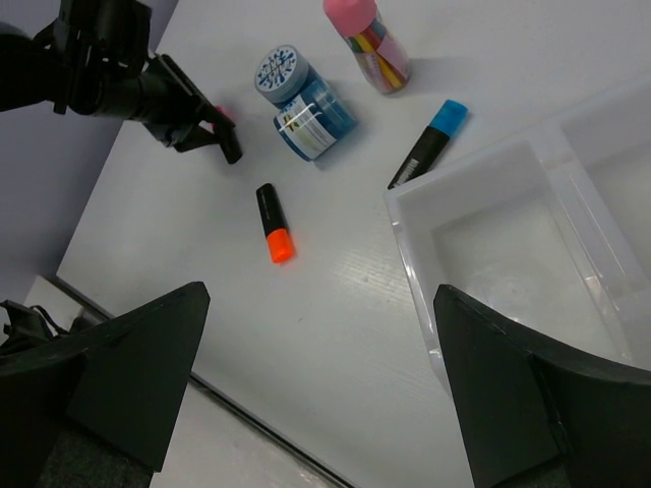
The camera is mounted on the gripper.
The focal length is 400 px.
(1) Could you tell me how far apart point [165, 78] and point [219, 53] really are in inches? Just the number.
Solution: 8.4
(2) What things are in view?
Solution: A blue jar, a pink-capped container, a marker with an orange cap, a marker with a blue cap, a divided tray, a white table and black robot grippers.
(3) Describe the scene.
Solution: A wrist camera looks down at a white table, with dark gripper fingers at the lower edges. Two markers, a blue jar and a pink-capped container lie near a whitish divided tray on the right. Another black robot gripper reaches in from the upper left.
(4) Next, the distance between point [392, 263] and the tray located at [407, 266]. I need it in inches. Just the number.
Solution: 3.6
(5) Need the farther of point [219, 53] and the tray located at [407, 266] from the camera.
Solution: point [219, 53]
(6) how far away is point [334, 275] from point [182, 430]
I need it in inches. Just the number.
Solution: 10.0
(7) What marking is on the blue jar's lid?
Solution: A dark snowflake-like pattern
